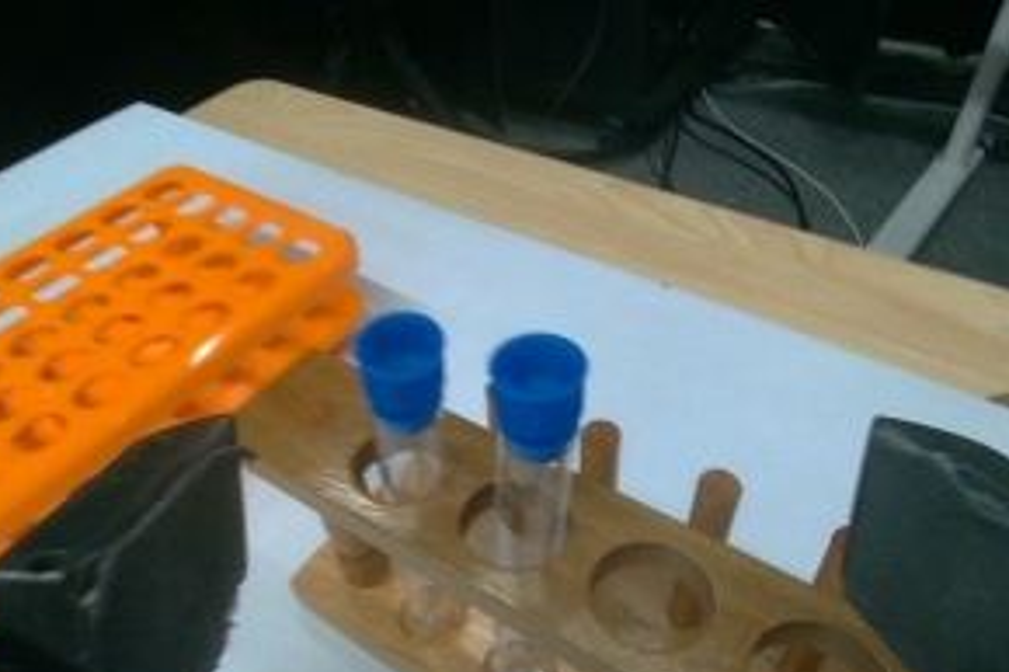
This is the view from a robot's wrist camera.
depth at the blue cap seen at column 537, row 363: 128 mm
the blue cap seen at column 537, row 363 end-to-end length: 22 mm
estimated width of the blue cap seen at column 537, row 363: 14 mm
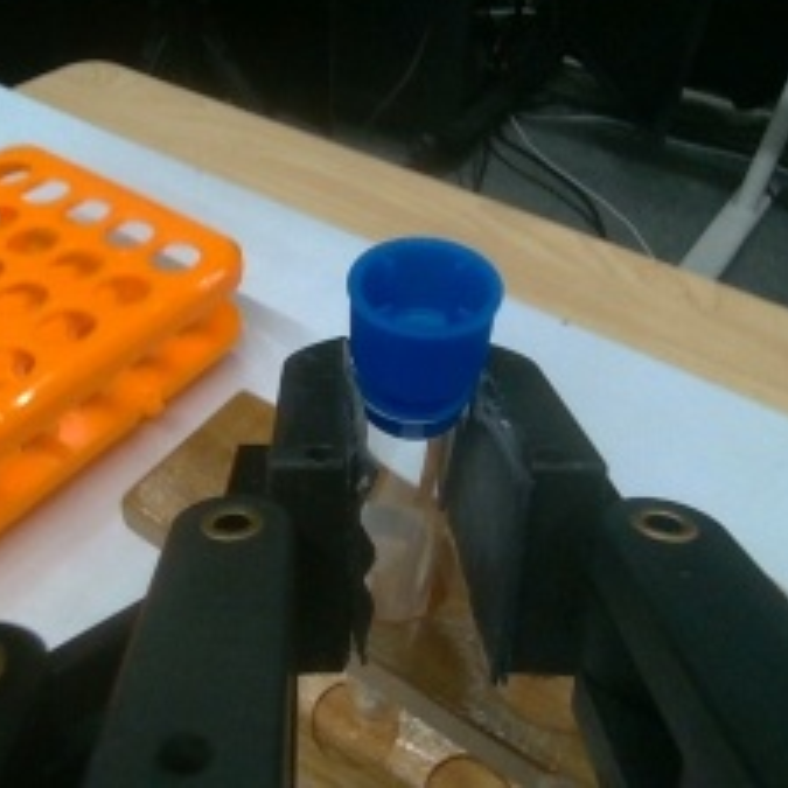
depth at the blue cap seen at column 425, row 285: 85 mm
